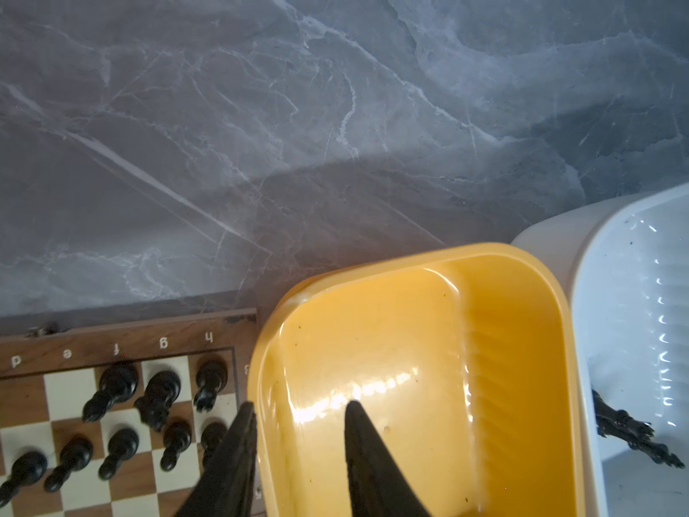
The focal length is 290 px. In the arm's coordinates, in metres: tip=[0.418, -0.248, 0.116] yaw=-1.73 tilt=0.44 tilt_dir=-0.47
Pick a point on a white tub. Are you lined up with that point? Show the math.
White tub: pixel (632, 252)
Where the gripper would land: (278, 331)
Error right in the image ≈ 0.273 m
Error up in the image ≈ 0.047 m
Image right, in the arm's axes = (cos(yaw), sin(yaw)) = (cos(-1.73), sin(-1.73)) = (-0.159, -0.987)
Image up, in the arm's axes = (-sin(yaw), cos(yaw)) = (0.987, -0.159)
Move = error right · image right + error up · image up = 0.273 · (-0.159, -0.987) + 0.047 · (0.987, -0.159) = (0.003, -0.277) m
New position = tip + move = (0.418, -0.248) + (0.003, -0.277) = (0.421, -0.525) m
Length of the move = √(0.003² + (-0.277)²) = 0.277 m
Lined up (within 0.02 m)? 0.277 ≥ 0.02, so no
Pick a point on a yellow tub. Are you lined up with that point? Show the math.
Yellow tub: pixel (437, 336)
Where the gripper would land: (278, 331)
Error right in the image ≈ 0.113 m
Error up in the image ≈ -0.008 m
Image right, in the arm's axes = (cos(yaw), sin(yaw)) = (cos(-1.73), sin(-1.73)) = (-0.159, -0.987)
Image up, in the arm's axes = (-sin(yaw), cos(yaw)) = (0.987, -0.159)
Move = error right · image right + error up · image up = 0.113 · (-0.159, -0.987) + (-0.008) · (0.987, -0.159) = (-0.026, -0.110) m
New position = tip + move = (0.418, -0.248) + (-0.026, -0.110) = (0.392, -0.358) m
Length of the move = √((-0.026)² + (-0.110)²) = 0.113 m
Lined up (within 0.02 m)? 0.113 ≥ 0.02, so no
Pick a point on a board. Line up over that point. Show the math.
Board: pixel (32, 378)
Where the gripper would land: (278, 331)
Error right in the image ≈ -0.135 m
Error up in the image ≈ -0.016 m
Image right, in the arm's axes = (cos(yaw), sin(yaw)) = (cos(-1.73), sin(-1.73)) = (-0.159, -0.987)
Image up, in the arm's axes = (-sin(yaw), cos(yaw)) = (0.987, -0.159)
Move = error right · image right + error up · image up = -0.135 · (-0.159, -0.987) + (-0.016) · (0.987, -0.159) = (0.006, 0.136) m
New position = tip + move = (0.418, -0.248) + (0.006, 0.136) = (0.424, -0.112) m
Length of the move = √(0.006² + 0.136²) = 0.136 m
Lined up already (within 0.02 m)? 0.136 ≥ 0.02, so no
